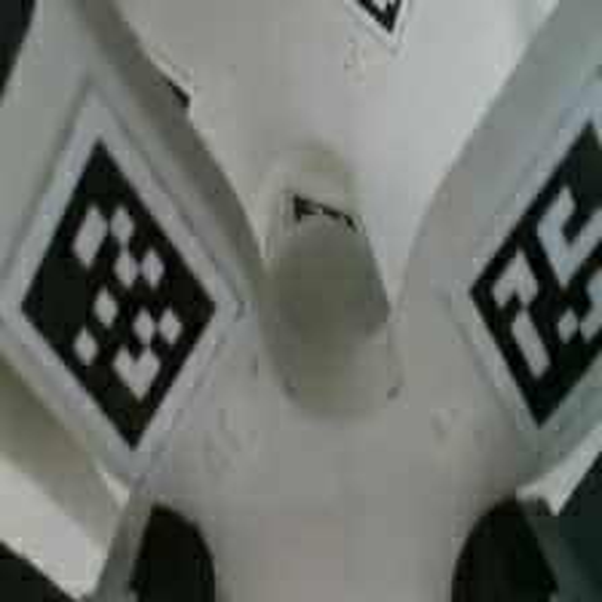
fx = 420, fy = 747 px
The depth of pixel (x=232, y=366) is 6.2 centimetres.
The depth of pixel (x=286, y=541) is 7.1 centimetres.
The depth of pixel (x=248, y=428) is 6.5 centimetres.
The depth of pixel (x=52, y=565) is 16.8 centimetres.
The depth of pixel (x=49, y=514) is 16.3 centimetres.
The depth of pixel (x=141, y=452) is 6.5 centimetres.
From pixel (x=248, y=428) to pixel (x=141, y=452) it is 1.6 centimetres.
Pixel (x=377, y=108) has a depth from the camera of 16.4 centimetres.
